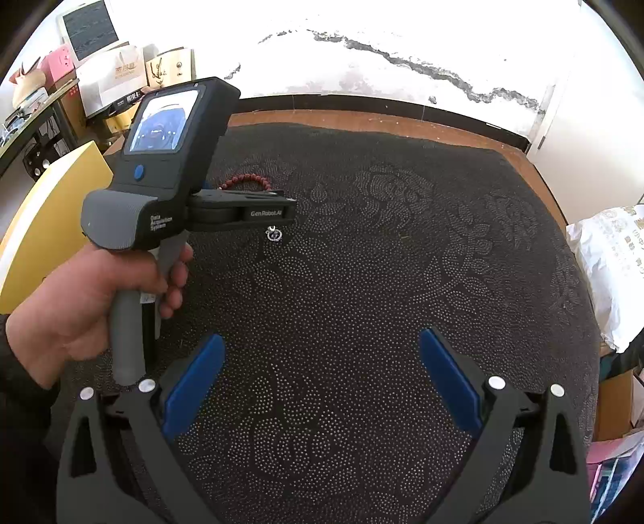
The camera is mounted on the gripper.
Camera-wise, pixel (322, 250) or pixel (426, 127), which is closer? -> pixel (322, 250)
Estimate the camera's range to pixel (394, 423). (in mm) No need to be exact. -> 139mm
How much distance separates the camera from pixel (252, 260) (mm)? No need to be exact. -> 210mm
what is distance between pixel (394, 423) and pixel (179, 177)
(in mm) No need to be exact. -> 200mm
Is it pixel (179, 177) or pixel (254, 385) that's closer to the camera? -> pixel (179, 177)
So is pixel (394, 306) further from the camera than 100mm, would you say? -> yes
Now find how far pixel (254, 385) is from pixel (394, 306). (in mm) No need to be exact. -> 120mm
